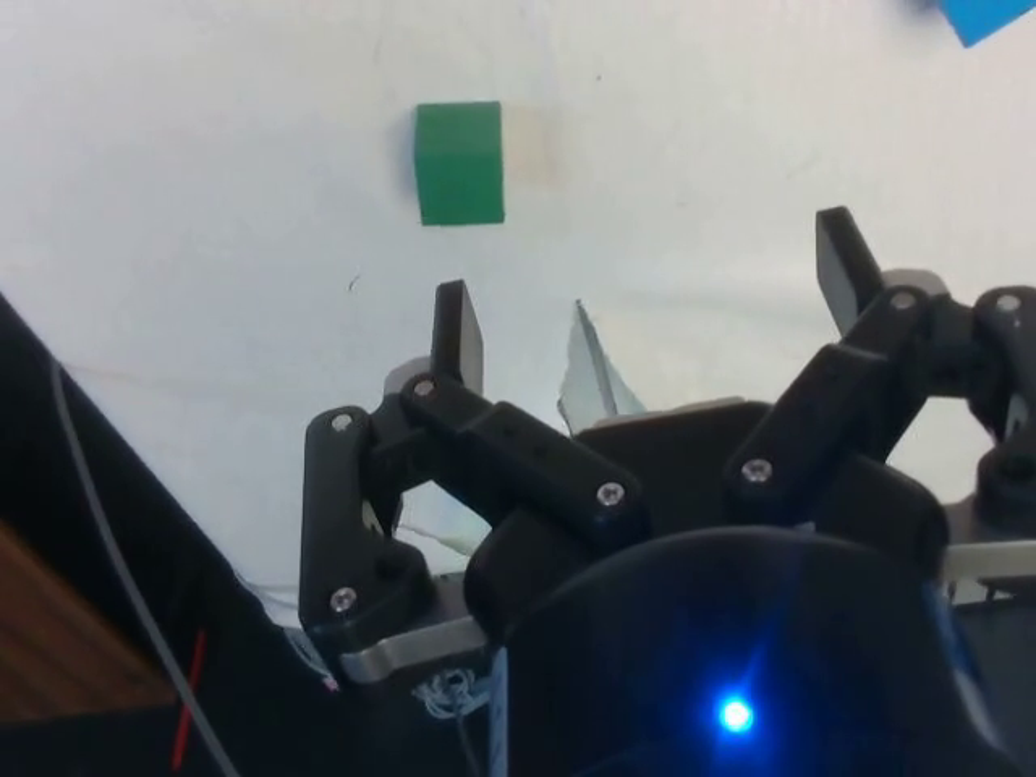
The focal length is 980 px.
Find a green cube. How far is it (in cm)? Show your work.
Location: (462, 161)
Edge pixels: (456, 102), (461, 225)
Apparent span = √((461 − 456)² + (225 − 102)²) = 123 px
Real span ≈ 6.9 cm
Distance from the camera = focal length × real span / apparent span = 980 × 6.9 / 123 = 55.0 cm
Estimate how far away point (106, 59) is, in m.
0.546
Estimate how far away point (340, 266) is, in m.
0.657
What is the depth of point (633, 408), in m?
0.760
